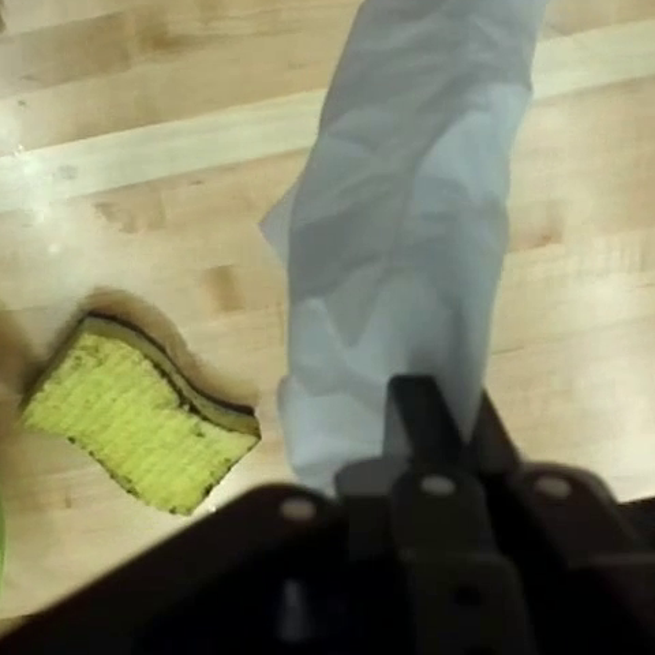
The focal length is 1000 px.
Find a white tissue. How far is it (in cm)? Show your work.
Position in the image: (386, 231)
Endpoints: (313, 147), (507, 181)
Size in the image = √((507 − 313)² + (181 − 147)²) = 197 px
Real size ≈ 3.5 cm
Depth = focal length × real size / size in the image = 1000 × 3.5 / 197 = 17.8 cm
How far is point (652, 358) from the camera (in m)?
0.543
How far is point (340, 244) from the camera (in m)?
0.174
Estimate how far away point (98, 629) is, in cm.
9.8
